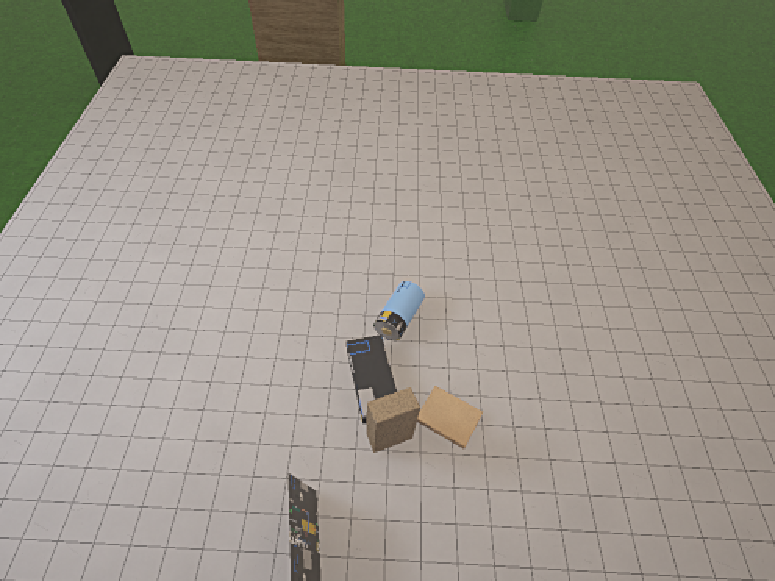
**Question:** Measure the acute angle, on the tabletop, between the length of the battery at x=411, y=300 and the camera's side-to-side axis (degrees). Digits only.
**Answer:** 62

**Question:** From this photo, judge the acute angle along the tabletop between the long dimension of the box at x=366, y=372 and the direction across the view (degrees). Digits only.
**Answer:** 77

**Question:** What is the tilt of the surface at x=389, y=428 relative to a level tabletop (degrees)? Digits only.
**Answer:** 90

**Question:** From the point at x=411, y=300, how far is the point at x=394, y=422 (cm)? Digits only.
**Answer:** 16

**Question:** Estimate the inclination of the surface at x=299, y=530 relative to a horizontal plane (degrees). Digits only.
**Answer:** 74

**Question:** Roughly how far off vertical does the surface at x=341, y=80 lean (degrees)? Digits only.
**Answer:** 90

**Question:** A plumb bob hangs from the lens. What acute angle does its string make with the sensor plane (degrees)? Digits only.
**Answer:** 53

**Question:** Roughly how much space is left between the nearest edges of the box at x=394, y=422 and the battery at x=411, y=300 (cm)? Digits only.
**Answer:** 9

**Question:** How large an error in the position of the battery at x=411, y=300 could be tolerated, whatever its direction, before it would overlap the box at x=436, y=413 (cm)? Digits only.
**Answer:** 6

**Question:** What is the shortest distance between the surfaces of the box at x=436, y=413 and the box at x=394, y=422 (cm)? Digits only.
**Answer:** 1

